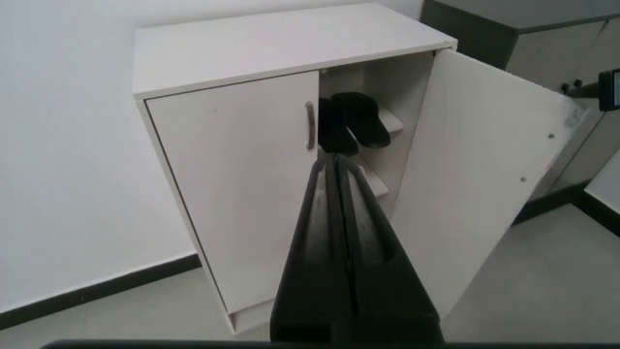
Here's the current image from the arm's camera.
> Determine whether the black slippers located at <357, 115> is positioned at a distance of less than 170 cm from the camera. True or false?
True
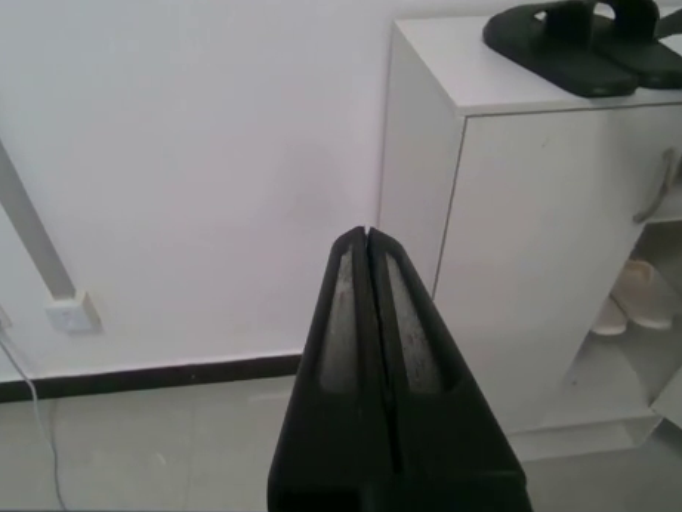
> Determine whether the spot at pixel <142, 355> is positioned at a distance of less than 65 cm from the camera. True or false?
False
